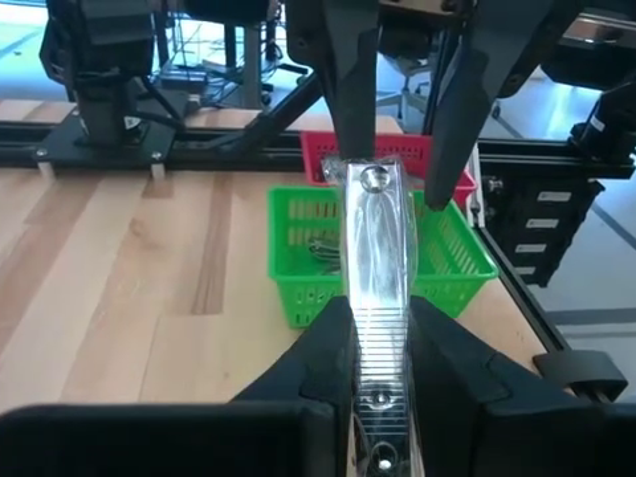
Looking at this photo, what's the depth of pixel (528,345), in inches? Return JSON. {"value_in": 12.0}
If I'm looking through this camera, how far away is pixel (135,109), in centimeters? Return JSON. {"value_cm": 46.1}
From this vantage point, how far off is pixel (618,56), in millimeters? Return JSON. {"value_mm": 165}
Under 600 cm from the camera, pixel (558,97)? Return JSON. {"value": true}
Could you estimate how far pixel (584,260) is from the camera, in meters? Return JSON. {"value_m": 1.824}
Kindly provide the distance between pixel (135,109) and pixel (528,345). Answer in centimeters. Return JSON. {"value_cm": 43.5}
